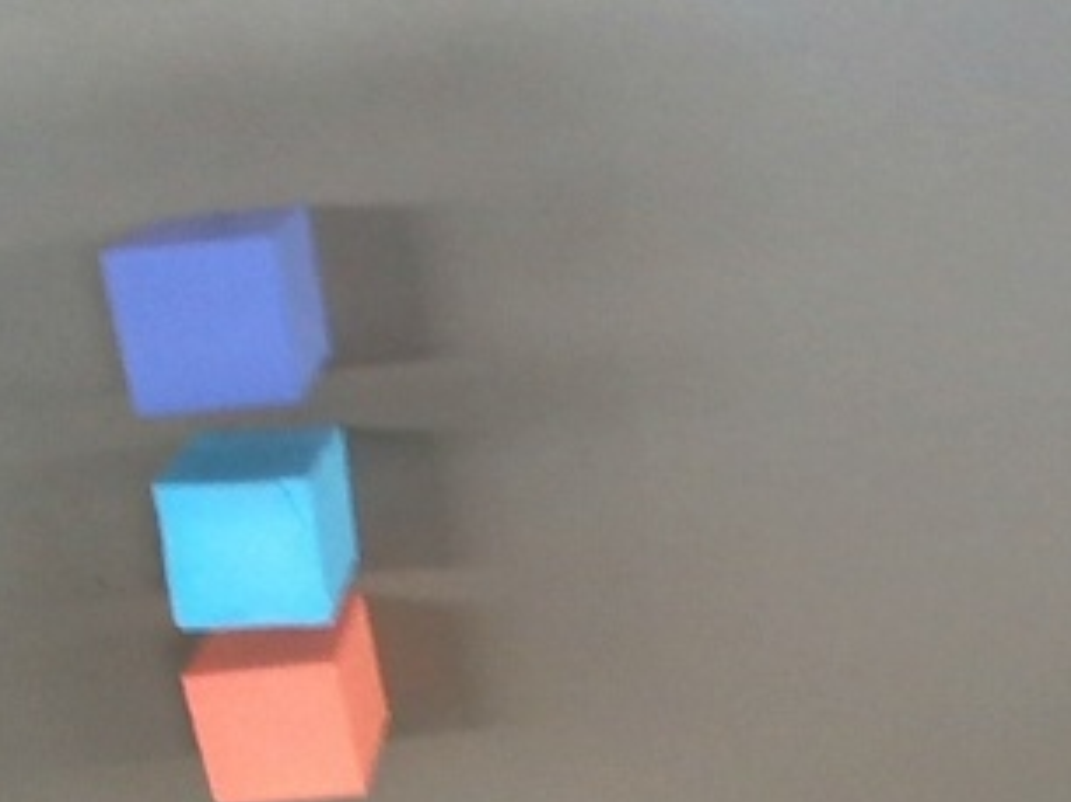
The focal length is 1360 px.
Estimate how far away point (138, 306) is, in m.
0.474
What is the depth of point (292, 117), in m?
0.508
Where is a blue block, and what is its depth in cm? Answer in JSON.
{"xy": [215, 295], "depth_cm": 47.1}
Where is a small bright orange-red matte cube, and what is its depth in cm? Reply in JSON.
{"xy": [285, 705], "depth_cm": 53.4}
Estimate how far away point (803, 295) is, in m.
0.524
